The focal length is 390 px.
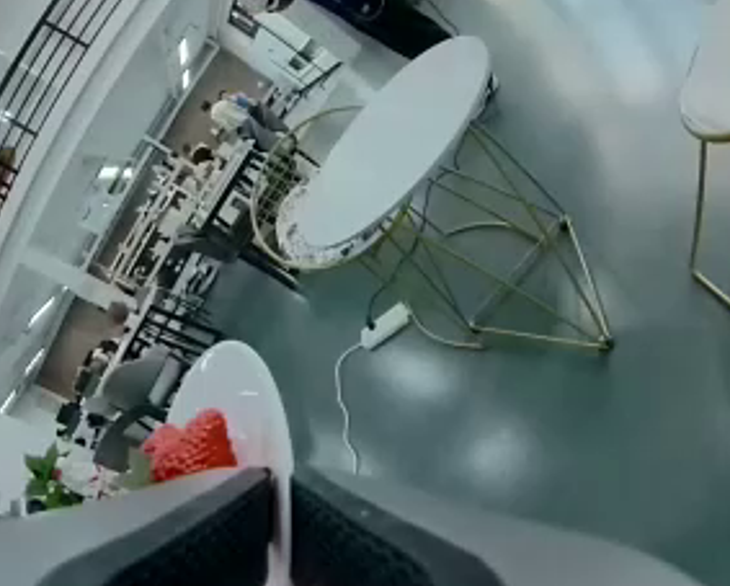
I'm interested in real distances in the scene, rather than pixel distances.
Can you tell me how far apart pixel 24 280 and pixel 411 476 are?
580.8 centimetres

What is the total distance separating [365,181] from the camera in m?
0.68

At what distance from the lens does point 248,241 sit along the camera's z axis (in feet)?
8.29

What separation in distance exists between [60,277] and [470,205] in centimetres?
486.0

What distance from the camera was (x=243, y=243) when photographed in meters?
2.45

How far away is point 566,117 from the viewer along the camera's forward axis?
1.31 meters

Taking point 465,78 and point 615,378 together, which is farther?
point 615,378

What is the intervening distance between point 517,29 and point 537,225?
1.47m

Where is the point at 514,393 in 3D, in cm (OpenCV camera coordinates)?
(38.3, 25.2, 97.5)

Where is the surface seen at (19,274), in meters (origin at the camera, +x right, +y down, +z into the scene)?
(-4.549, -0.227, 3.930)

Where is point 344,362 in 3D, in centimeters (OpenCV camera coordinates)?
(-8.2, 29.2, 162.4)

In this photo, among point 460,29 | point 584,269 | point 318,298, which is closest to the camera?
point 584,269

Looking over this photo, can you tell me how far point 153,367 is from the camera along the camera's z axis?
1916 millimetres

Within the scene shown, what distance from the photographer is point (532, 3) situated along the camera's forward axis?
73.54 inches

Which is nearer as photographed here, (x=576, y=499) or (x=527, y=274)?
(x=576, y=499)

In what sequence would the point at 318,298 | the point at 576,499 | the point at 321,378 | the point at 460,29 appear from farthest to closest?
the point at 460,29 > the point at 318,298 > the point at 321,378 > the point at 576,499

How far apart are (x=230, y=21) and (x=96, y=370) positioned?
7580mm

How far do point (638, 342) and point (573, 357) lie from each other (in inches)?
6.00

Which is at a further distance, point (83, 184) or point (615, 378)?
point (83, 184)

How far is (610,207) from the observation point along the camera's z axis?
1014 millimetres

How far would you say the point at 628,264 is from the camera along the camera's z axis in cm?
90.4

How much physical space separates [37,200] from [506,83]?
16.402 feet

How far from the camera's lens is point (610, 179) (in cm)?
105.3
